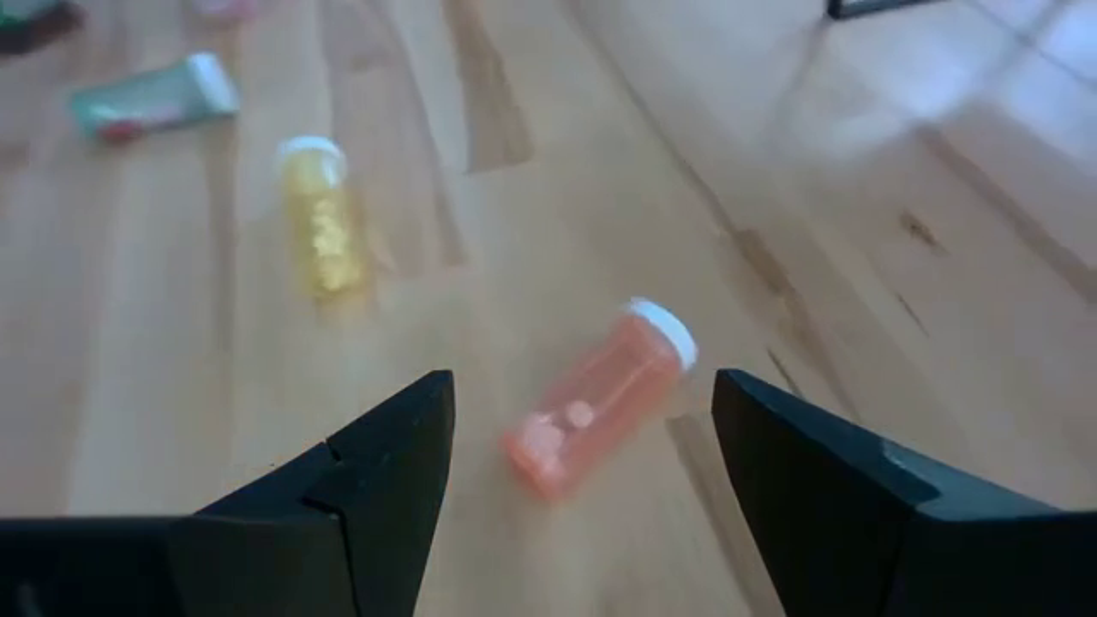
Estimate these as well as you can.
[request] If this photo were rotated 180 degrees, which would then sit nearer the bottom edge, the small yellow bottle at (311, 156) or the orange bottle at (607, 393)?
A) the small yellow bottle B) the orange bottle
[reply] A
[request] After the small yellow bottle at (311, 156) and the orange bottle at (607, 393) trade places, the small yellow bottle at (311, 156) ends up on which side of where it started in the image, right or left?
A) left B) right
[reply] B
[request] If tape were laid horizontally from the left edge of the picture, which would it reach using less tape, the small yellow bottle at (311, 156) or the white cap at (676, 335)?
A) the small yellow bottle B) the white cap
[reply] A
